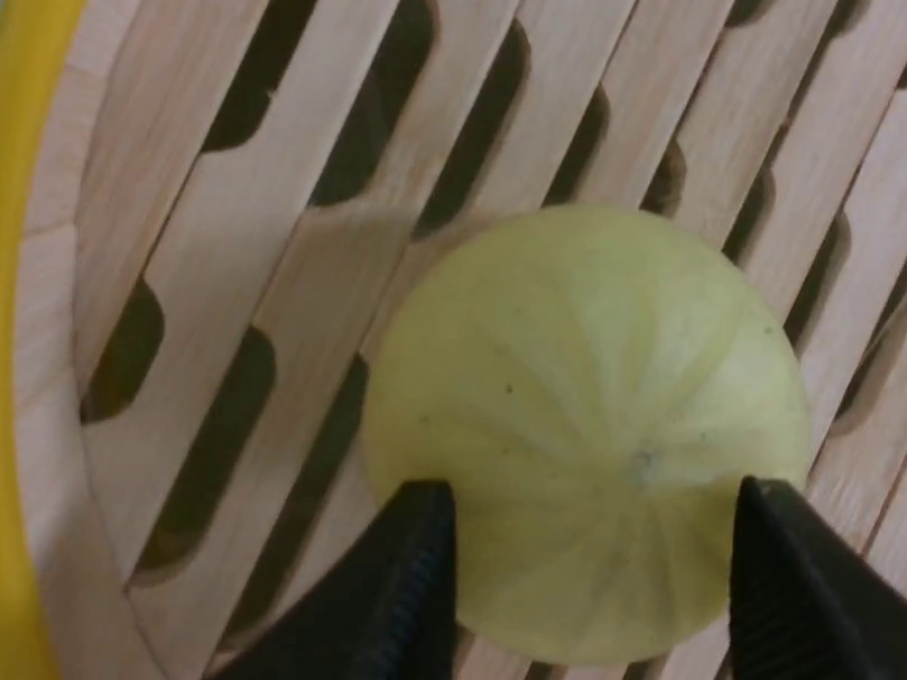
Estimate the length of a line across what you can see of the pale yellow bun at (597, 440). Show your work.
Real size ≈ 5.5 cm
Edges: (466, 241), (716, 619)
Apparent size = sqrt((716 - 466)^2 + (619 - 241)^2) = 453 px
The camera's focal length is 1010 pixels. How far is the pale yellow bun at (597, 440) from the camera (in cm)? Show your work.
Distance from the camera = focal length * real size / apparent size = 1010 * 5.5 / 453 = 12.3 cm
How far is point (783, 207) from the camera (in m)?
0.15
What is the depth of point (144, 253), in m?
0.12
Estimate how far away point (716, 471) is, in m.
0.12
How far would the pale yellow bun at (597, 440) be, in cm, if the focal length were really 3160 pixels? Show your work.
Distance from the camera = focal length * real size / apparent size = 3160 * 5.5 / 453 = 38.4 cm
